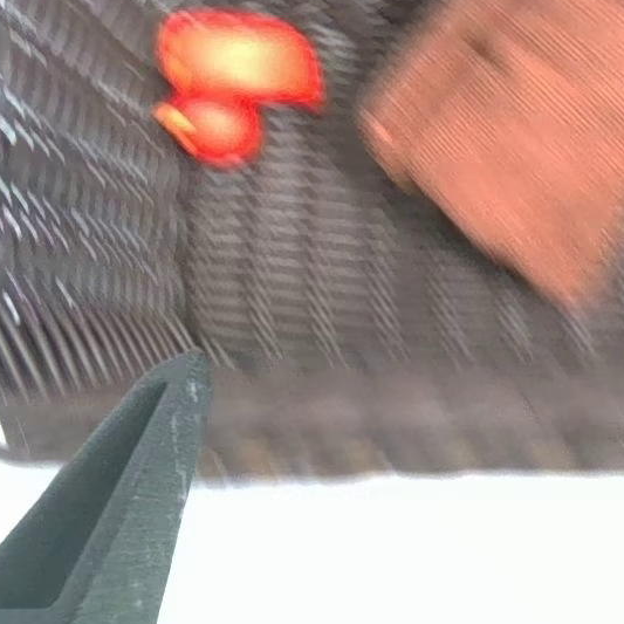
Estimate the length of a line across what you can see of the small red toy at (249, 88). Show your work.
Physical size ≈ 5.4 cm
Edge pixels: (170, 87), (324, 90)
Size in the image = √((324 - 170)² + (90 - 87)²) = 154 px
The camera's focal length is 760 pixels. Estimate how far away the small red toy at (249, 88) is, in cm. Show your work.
Distance from the camera = focal length · physical size / size in the image = 760 · 5.4 / 154 = 26.6 cm
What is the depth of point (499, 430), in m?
0.166
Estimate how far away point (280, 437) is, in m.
0.165
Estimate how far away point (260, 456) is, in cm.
16.6
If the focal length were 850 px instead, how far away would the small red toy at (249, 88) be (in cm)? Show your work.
Distance from the camera = focal length · physical size / size in the image = 850 · 5.4 / 154 = 29.8 cm
